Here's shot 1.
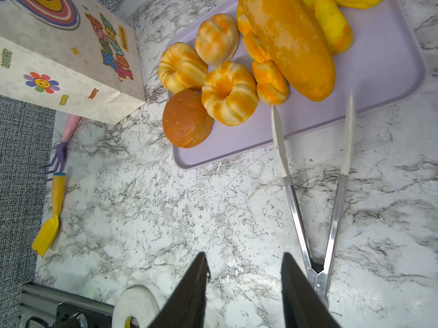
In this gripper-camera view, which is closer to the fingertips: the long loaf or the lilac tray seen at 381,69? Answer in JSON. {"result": "long loaf"}
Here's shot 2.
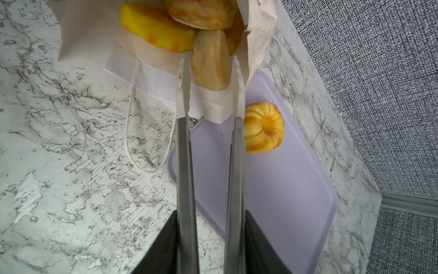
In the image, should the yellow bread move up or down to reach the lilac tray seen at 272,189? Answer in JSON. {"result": "down"}
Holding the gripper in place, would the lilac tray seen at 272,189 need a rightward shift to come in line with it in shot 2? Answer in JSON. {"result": false}
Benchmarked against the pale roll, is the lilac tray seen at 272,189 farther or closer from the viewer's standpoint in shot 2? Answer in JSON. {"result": "farther"}
